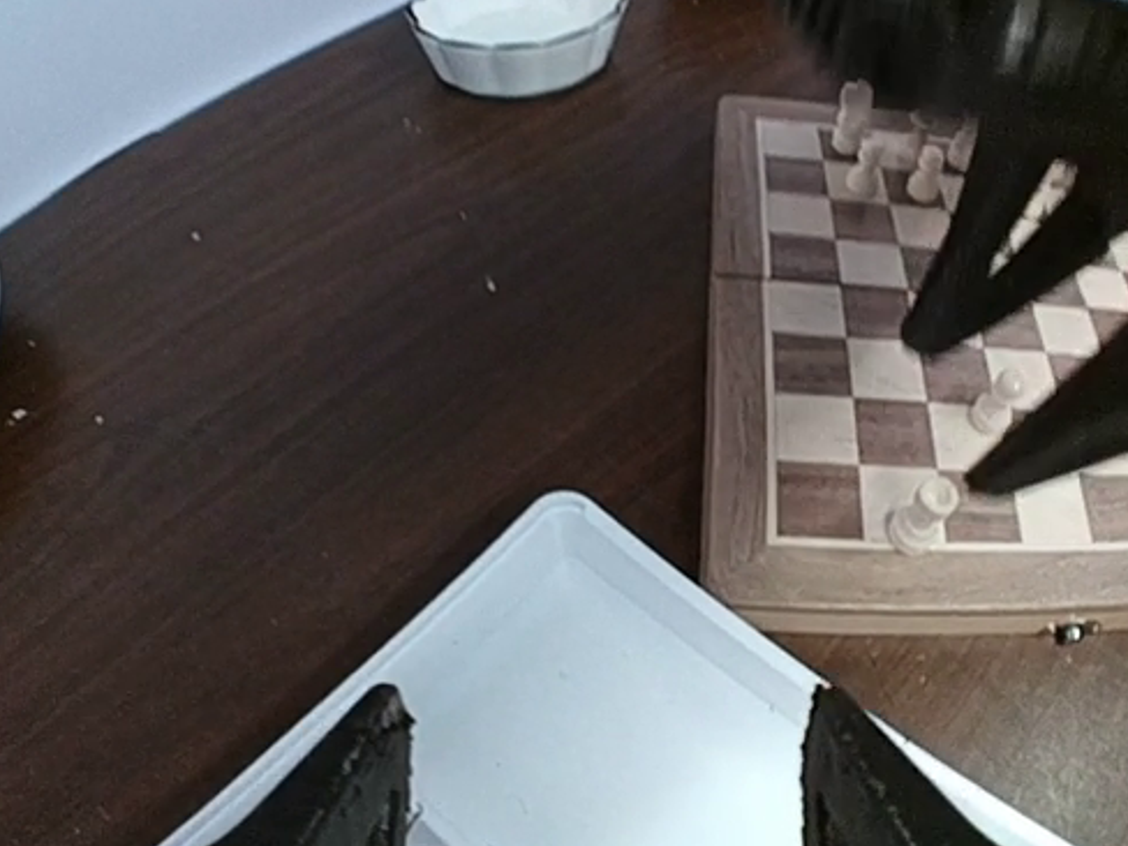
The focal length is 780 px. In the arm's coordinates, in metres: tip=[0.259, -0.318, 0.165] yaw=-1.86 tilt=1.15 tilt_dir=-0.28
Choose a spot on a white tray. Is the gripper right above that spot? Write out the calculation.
White tray: pixel (604, 717)
Spot straight below the gripper: (614, 826)
Gap right in the image ≈ -0.003 m
Gap up in the image ≈ 0.036 m
Image right, in the arm's axes = (cos(yaw), sin(yaw)) = (cos(-1.86), sin(-1.86)) = (-0.285, -0.958)
Image up, in the arm's axes = (-sin(yaw), cos(yaw)) = (0.958, -0.285)
Move = gap right × image right + gap up × image up = -0.003 × (-0.285, -0.958) + 0.036 × (0.958, -0.285) = (0.035, -0.007) m
New position = tip + move = (0.259, -0.318) + (0.035, -0.007) = (0.294, -0.325) m
Length of the move = √(0.035² + (-0.007)²) = 0.036 m
Lined up (within 0.02 m)? 0.036 ≥ 0.02, so no
